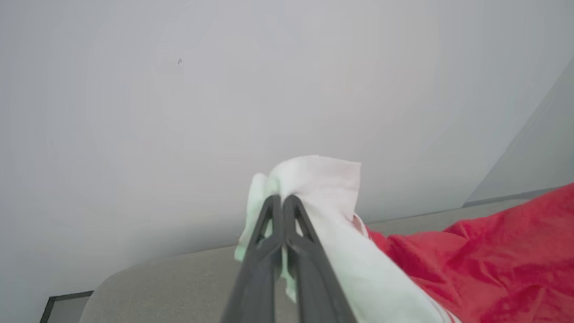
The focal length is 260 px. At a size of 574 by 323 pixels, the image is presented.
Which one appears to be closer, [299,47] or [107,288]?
[299,47]

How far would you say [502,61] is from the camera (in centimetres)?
44.1

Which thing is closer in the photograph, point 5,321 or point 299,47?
point 299,47

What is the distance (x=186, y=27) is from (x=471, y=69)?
467 millimetres

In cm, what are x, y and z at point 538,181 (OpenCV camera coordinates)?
(75.4, 5.9, 74.6)

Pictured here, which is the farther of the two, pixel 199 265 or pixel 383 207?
pixel 383 207

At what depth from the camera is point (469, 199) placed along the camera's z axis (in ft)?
2.429

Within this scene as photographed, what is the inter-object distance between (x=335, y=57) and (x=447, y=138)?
1.091 feet

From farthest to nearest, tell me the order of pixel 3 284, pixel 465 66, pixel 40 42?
pixel 3 284 → pixel 465 66 → pixel 40 42

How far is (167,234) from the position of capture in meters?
0.627

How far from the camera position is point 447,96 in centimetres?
47.5

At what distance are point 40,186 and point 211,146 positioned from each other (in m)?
0.341

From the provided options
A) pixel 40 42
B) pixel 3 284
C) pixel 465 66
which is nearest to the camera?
pixel 40 42

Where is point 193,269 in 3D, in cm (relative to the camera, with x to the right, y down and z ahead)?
(-17.9, 20.6, 48.7)

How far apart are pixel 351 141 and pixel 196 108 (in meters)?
0.295

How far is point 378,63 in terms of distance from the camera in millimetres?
412

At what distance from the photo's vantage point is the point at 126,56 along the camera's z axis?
344 millimetres

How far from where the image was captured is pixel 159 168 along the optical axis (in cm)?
48.3

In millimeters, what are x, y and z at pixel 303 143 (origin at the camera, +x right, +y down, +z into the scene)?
(32, -35, 496)

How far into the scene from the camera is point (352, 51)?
0.393 meters

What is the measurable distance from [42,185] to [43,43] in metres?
0.291

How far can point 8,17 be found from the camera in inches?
11.37

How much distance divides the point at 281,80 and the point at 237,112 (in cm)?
9.0
